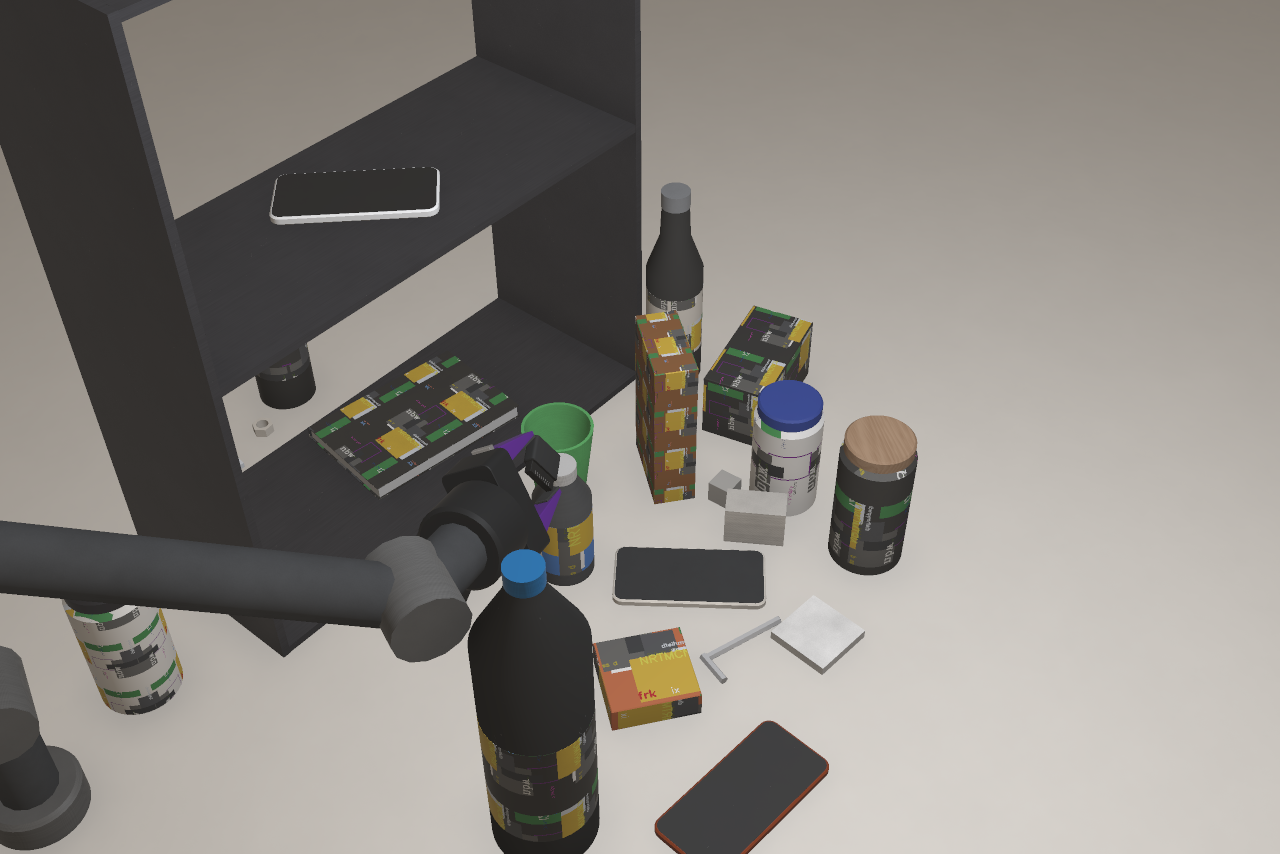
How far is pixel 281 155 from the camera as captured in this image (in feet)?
6.29

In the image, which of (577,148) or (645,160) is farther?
(645,160)

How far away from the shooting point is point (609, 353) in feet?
5.23

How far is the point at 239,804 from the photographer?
3.921 feet

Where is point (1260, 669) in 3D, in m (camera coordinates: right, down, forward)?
(0.553, 0.216, 1.292)

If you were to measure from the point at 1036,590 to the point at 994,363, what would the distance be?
0.33 metres

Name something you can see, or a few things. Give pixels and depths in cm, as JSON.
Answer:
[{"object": "bottle", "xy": [569, 528], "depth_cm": 131.4}, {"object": "block", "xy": [721, 487], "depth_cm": 142.9}]

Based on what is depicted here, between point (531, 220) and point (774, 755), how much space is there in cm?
64.5

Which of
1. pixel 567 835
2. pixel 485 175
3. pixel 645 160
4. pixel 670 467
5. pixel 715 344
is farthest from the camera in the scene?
pixel 645 160

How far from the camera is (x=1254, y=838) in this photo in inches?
45.98

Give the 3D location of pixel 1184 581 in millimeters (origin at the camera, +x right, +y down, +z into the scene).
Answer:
(514, 146, 1368)

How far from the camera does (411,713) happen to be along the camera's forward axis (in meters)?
1.26

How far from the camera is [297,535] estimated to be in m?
1.41

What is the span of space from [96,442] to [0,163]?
0.60m

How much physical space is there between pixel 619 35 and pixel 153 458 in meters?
0.56

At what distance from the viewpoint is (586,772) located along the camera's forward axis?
109.4cm

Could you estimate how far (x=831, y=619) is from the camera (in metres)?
1.32

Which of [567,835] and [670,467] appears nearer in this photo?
[567,835]
